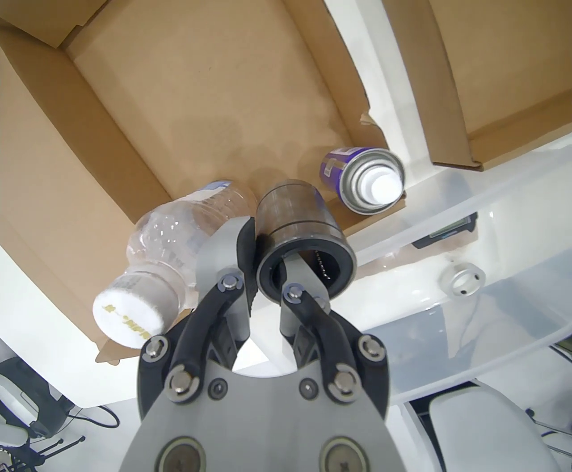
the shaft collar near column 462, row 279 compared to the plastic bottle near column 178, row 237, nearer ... The plastic bottle
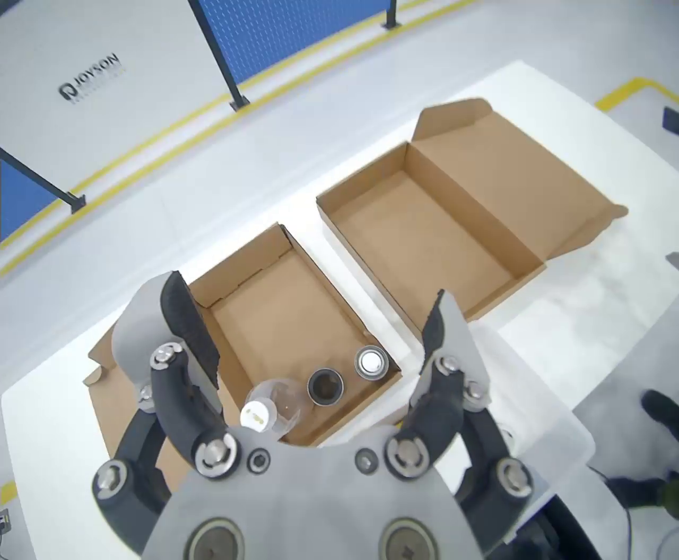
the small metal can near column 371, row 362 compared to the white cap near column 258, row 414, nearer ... The white cap
